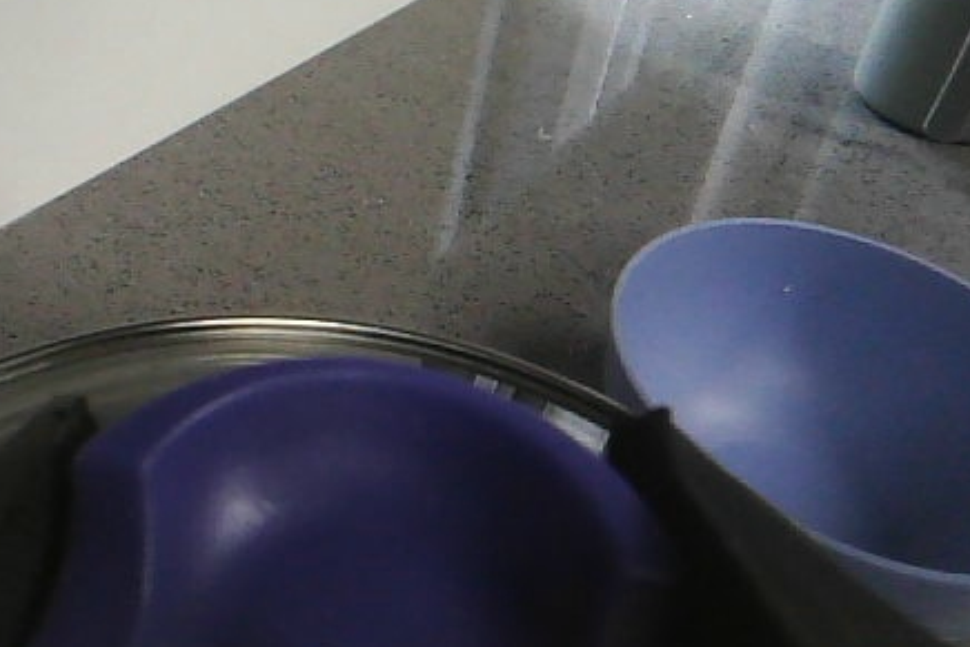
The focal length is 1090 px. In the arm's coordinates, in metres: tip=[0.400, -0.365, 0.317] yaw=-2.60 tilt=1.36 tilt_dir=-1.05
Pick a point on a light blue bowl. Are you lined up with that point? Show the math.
Light blue bowl: at (842, 372)
Where the gripper would land if lowered straight down: (353, 482)
Gap right in the image ~ 0.190 m
Gap up in the image ~ 0.208 m
Image right, in the arm's axes = (cos(yaw), sin(yaw)) = (cos(-2.60), sin(-2.60)) = (-0.857, -0.516)
Image up, in the arm's axes = (-sin(yaw), cos(yaw)) = (0.516, -0.857)
Move = gap right * image right + gap up * image up = 0.190 * (-0.857, -0.516) + 0.208 * (0.516, -0.857) = (-0.056, -0.276) m
Target = tip + move = (0.400, -0.365) + (-0.056, -0.276) = (0.344, -0.641) m
Length of the move = sqrt((-0.056)**2 + (-0.276)**2) = 0.282 m
Lined up (within 0.02 m)? 0.282 >= 0.02, so no
